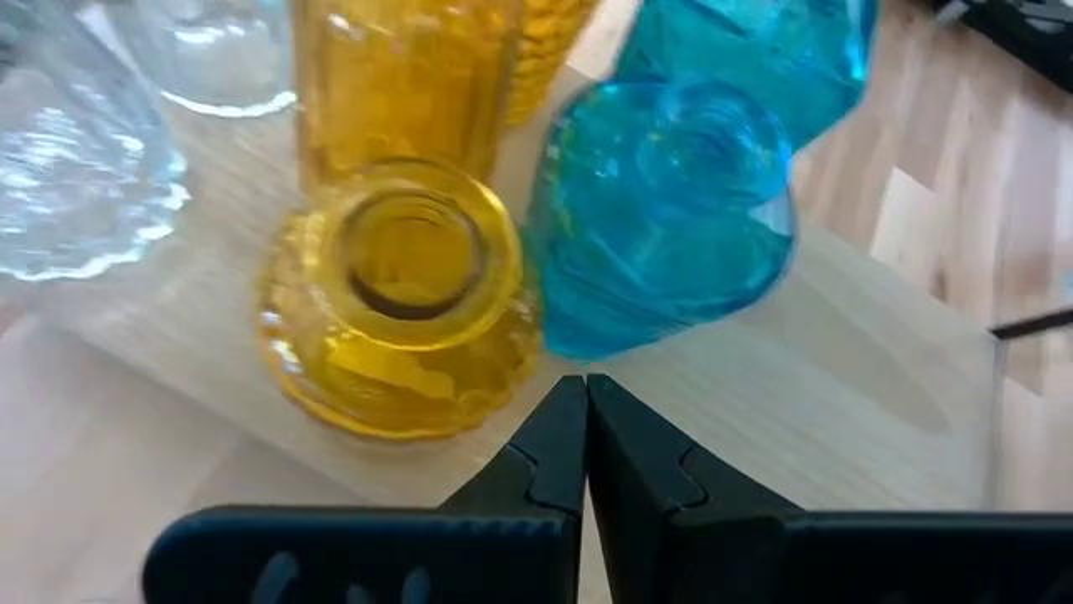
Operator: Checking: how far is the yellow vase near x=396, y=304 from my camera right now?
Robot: 9.3 cm
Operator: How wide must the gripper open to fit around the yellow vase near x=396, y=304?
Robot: 5.2 cm
